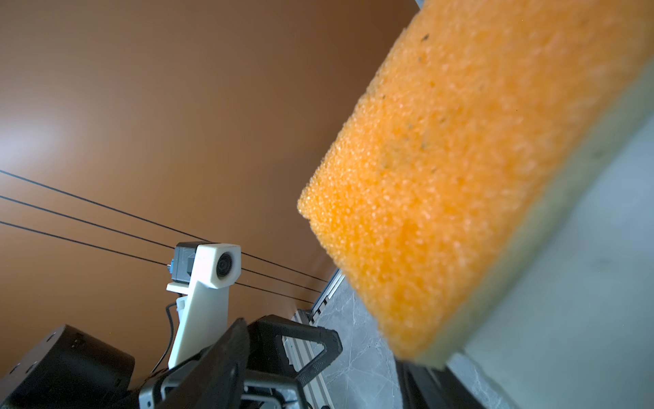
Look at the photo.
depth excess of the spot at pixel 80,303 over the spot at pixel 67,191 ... 2.8 in
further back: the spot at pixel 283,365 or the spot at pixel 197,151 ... the spot at pixel 197,151
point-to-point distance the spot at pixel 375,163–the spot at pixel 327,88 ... 16.4 in
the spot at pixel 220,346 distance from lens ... 3.0 in
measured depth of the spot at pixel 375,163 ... 3.0 in
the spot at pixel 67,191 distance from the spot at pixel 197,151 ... 7.5 in
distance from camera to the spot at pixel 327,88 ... 17.4 in
